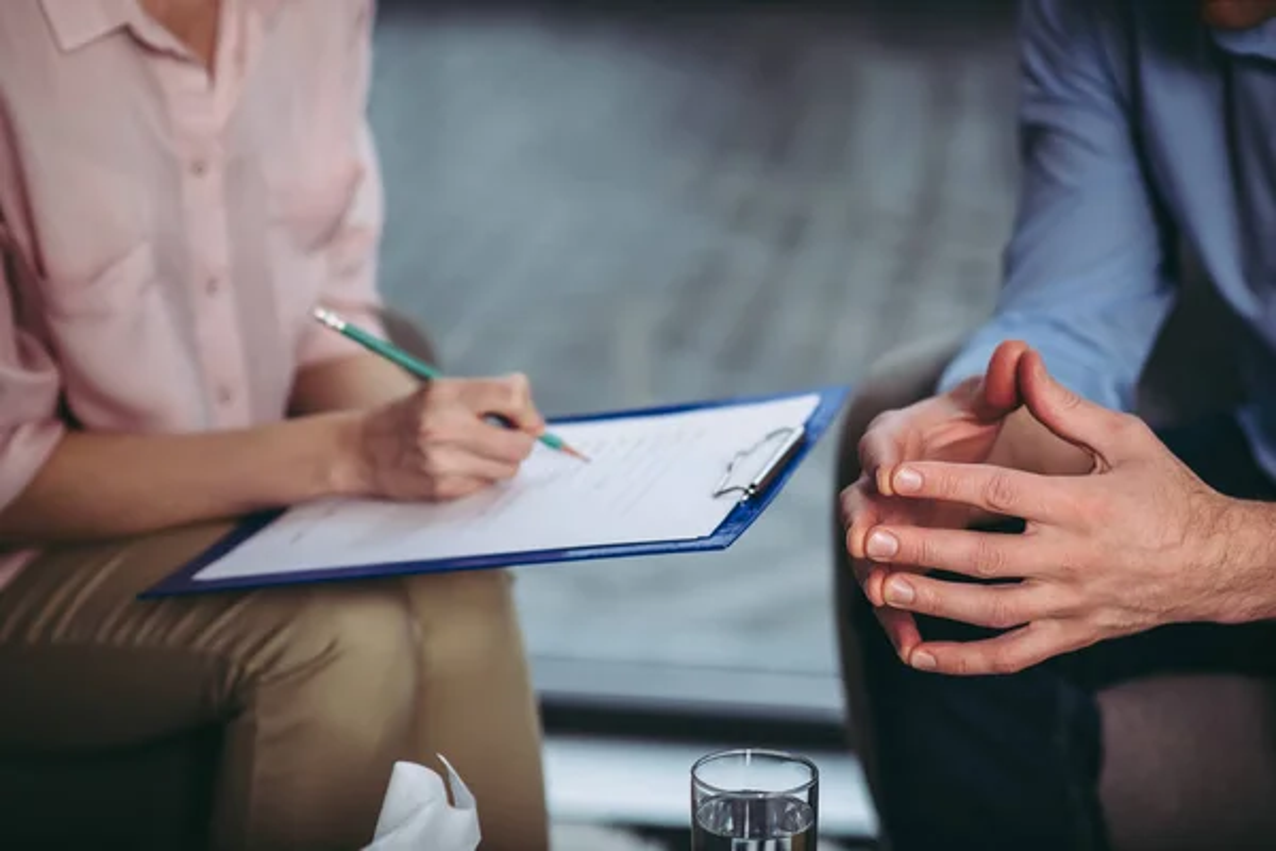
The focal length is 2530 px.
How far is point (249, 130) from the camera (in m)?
1.41
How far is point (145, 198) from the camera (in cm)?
136.8
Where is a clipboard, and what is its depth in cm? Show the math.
Pixel: (741, 477)
Edges: (147, 598), (830, 426)
Span in the image = √((830 − 147)² + (598 − 426)²) = 704 px
Actual span ≈ 34.1 cm
Depth = focal length × actual span ÷ span in the image = 2530 × 34.1 ÷ 704 = 122.5 cm
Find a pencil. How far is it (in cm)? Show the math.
Pixel: (420, 369)
Edges: (315, 311), (585, 460)
Span in the image = √((585 − 315)² + (460 − 311)²) = 308 px
Actual span ≈ 16.2 cm
Depth = focal length × actual span ÷ span in the image = 2530 × 16.2 ÷ 308 = 133.1 cm
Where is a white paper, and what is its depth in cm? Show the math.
Pixel: (539, 498)
Edges: (198, 575), (811, 413)
Span in the image = √((811 − 198)² + (575 − 413)²) = 634 px
Actual span ≈ 31.6 cm
Depth = focal length × actual span ÷ span in the image = 2530 × 31.6 ÷ 634 = 126.1 cm
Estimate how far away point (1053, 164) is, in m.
1.51
